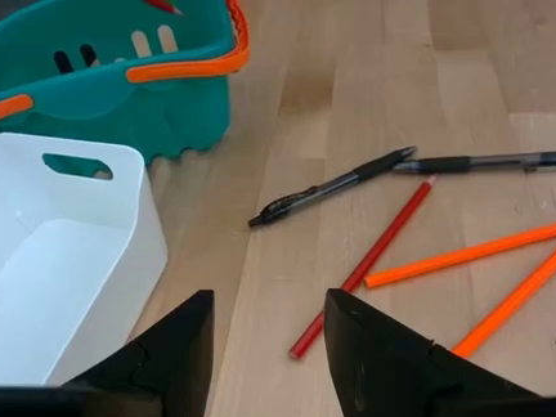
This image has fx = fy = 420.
Distance from the claw tips to the black pen at [288, 203] is estimated at 19.9 cm.
Depth aside, aligning with the red pencil at [309, 336] needs a move of 3.3 cm right and 8.1 cm down.
In the photo, the orange pencil at [509, 306] is found to the right of the gripper.
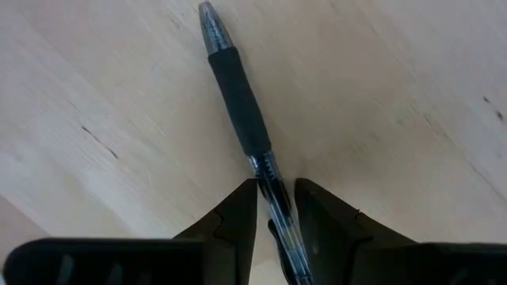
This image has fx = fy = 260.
Distance from the claw tips to the pen at [224, 58] is estimated at 5.7 cm.
Depth aside, aligning with the black rubber grip at [242, 105] needs a move of 1.5 cm left and 3.8 cm up.
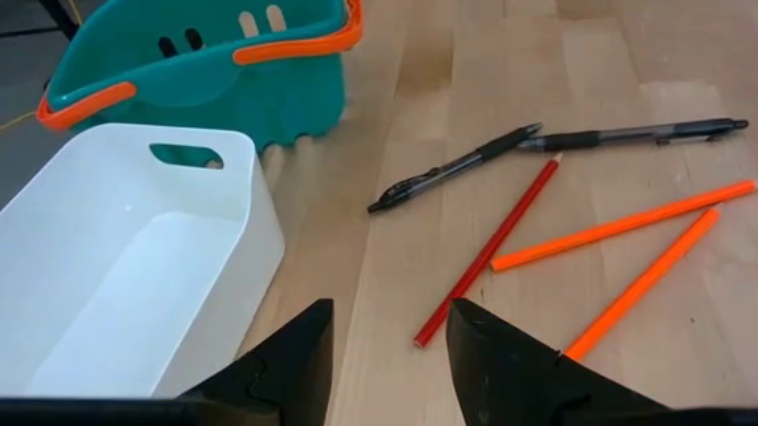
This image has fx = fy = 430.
Distance from the claw tips to the pen at [420, 183] is estimated at 20.2 cm.
